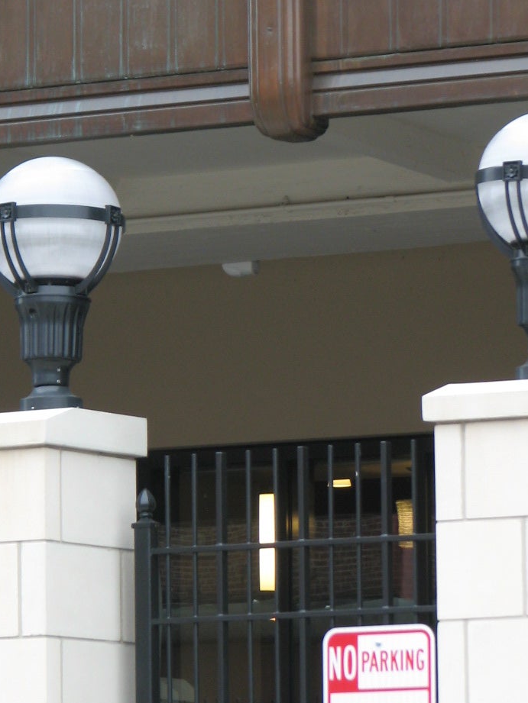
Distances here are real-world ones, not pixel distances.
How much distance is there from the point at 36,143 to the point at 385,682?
18.5 feet

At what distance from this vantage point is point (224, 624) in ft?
38.9

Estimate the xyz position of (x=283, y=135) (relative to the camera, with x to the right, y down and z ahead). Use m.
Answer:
(0.07, -0.80, 14.60)

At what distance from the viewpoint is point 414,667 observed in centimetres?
997

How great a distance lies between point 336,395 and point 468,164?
5.01m

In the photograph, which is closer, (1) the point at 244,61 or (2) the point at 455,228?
(1) the point at 244,61

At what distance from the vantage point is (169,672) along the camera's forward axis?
37.8ft

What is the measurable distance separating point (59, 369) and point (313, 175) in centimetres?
607

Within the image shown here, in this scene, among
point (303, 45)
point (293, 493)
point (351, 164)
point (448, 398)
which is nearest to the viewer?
point (448, 398)

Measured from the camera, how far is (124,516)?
12.6m

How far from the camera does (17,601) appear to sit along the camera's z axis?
39.3ft

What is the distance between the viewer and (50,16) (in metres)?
15.1

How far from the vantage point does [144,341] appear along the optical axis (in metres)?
23.3

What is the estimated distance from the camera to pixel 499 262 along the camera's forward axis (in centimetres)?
2185

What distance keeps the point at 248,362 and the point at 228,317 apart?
32 centimetres

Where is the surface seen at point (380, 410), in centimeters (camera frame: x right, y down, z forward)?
(66, 33, 2239)

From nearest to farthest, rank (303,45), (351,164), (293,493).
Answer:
(303,45), (351,164), (293,493)

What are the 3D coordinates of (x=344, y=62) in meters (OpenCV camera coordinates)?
(0.29, -1.05, 14.38)

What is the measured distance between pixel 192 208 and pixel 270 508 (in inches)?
175

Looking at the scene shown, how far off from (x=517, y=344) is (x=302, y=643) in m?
10.5

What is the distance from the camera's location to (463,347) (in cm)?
2200

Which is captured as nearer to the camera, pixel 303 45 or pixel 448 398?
pixel 448 398
